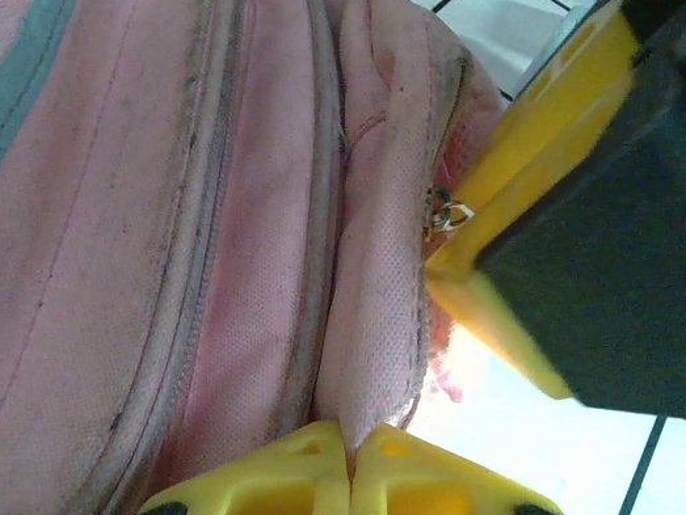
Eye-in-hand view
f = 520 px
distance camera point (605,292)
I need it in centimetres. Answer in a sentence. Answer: It's roughly 7.5 cm from the lens.
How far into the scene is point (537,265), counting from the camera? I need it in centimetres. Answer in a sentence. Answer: It's 7.7 cm away.
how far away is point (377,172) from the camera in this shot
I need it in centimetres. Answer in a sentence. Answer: It's roughly 12.0 cm from the lens.
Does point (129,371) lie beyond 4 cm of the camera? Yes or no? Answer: yes
